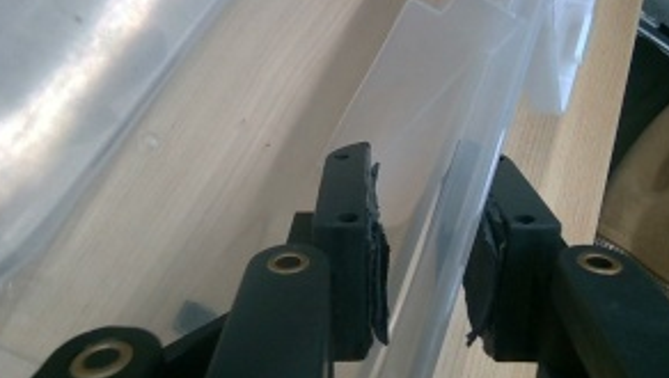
Q: What's the straight distance from the spot at (282,58) over to the spot at (232,115)? Give it in m. Format: JSON
A: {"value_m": 0.031}
Q: depth of the spot at (525,305)
Give it in m. Format: JSON
A: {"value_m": 0.079}
Q: Between the spot at (21,182) and the spot at (12,81), what's the distance? Give it in m. Format: JSON
A: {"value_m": 0.034}
Q: What's the depth of the spot at (282,58) in this frame? Give it in m. Format: JSON
A: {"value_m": 0.192}
Q: Using depth, how far is the spot at (92,10) from the spot at (525,305)? Give it in m. Format: JSON
A: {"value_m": 0.173}
Q: What distance separates the spot at (92,10) from the camera? Give it in m. Format: JSON
A: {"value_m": 0.181}
